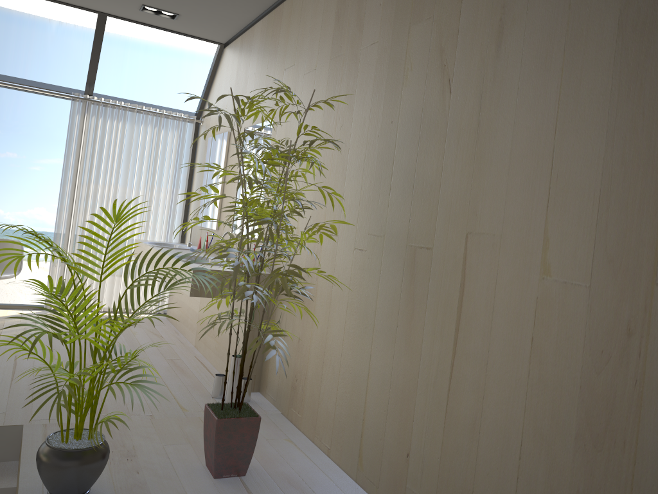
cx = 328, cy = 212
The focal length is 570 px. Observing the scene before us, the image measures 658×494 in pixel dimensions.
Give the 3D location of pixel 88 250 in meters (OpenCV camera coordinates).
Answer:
(-2.33, 0.37, 5.52)

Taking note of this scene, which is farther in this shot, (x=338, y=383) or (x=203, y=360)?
(x=203, y=360)

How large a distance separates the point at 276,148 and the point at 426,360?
1104 millimetres

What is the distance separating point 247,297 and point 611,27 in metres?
1.69

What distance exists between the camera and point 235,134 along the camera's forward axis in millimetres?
4862

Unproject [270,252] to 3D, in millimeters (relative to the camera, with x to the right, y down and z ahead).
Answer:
(-253, 170, 2444)

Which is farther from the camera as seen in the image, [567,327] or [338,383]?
[338,383]

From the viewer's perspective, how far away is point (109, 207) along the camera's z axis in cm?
561

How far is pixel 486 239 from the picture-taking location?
201cm

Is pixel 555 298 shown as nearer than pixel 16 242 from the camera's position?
Yes

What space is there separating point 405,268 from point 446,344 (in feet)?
1.33

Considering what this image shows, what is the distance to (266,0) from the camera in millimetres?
4267

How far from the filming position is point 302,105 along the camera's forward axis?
363 centimetres

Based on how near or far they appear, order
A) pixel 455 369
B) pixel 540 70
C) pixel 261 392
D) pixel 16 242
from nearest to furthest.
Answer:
1. pixel 540 70
2. pixel 455 369
3. pixel 16 242
4. pixel 261 392

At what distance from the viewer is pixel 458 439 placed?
202cm

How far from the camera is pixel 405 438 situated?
229cm

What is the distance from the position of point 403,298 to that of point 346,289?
0.50m

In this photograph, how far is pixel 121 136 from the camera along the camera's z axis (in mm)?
5649

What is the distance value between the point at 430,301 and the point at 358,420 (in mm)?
749

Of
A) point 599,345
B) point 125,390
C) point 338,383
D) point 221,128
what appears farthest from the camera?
point 221,128

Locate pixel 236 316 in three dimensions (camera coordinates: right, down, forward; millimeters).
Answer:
(-402, 449, 2460)

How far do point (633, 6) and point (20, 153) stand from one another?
50.6 ft

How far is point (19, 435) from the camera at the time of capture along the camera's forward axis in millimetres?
2740
